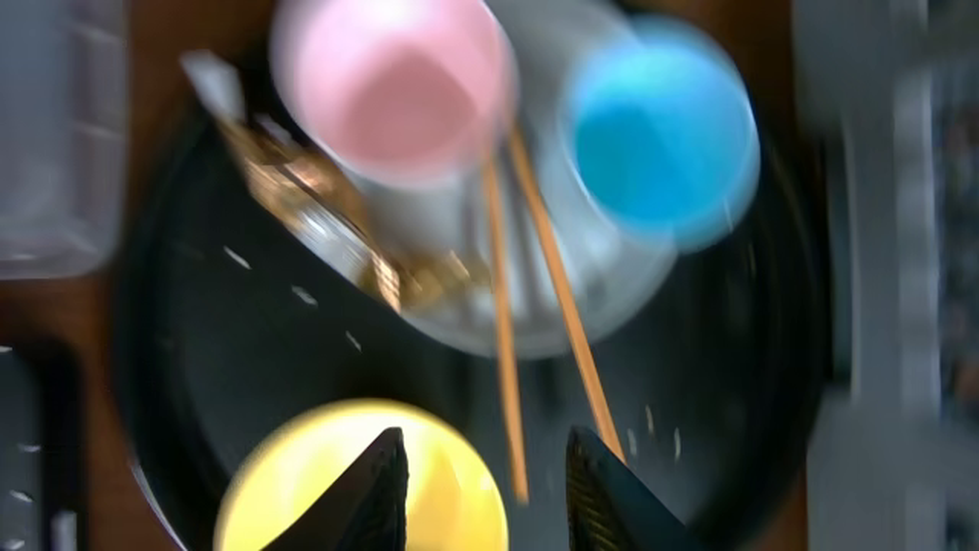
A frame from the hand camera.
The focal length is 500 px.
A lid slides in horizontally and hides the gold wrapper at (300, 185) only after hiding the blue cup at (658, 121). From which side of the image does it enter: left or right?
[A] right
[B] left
A
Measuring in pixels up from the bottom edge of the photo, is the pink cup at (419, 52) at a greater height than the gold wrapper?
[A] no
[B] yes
B
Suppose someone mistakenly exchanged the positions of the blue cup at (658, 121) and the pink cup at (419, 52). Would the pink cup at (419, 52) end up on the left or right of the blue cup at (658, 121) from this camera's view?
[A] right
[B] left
A
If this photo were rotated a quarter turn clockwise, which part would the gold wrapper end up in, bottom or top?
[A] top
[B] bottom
A
